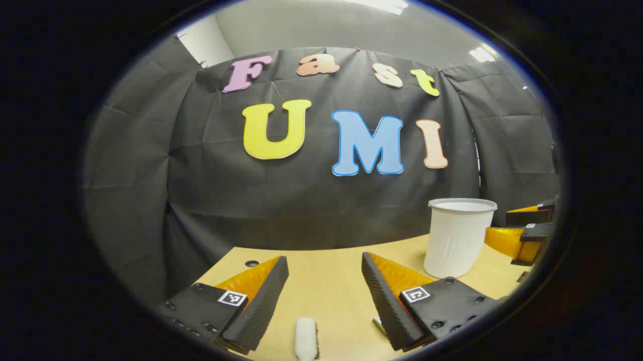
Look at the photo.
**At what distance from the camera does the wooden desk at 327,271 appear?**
~48 cm

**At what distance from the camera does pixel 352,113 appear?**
~66 cm

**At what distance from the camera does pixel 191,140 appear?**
~62 cm

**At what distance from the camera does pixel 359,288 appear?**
~37 cm

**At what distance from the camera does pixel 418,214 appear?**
~68 cm

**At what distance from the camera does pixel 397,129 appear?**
~66 cm

